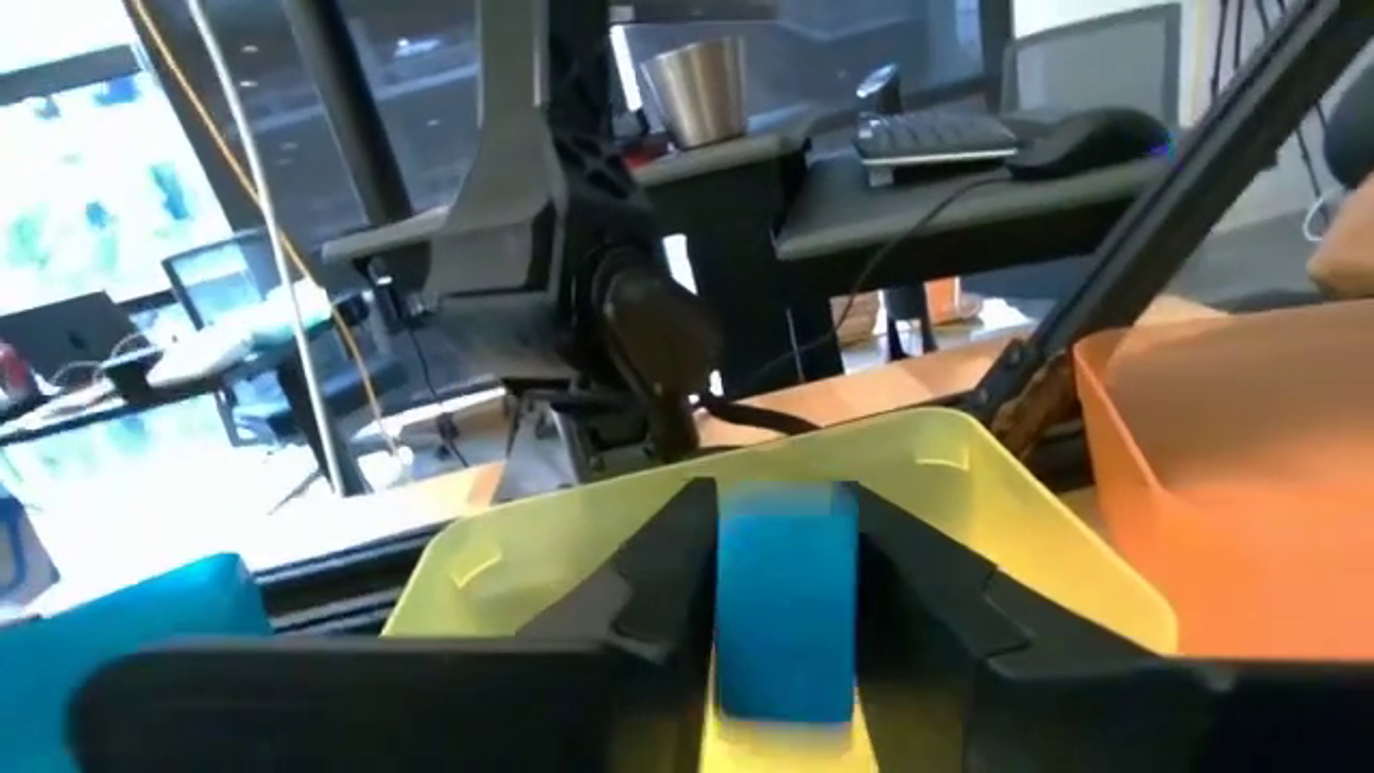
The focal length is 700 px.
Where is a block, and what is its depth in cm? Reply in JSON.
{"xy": [784, 595], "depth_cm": 7.8}
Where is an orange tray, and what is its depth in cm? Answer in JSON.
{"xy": [1203, 419], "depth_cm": 26.5}
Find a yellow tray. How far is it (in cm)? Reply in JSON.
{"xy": [977, 460], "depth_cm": 21.7}
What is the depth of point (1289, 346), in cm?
25.2
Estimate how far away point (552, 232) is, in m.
0.234
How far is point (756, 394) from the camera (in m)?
0.627
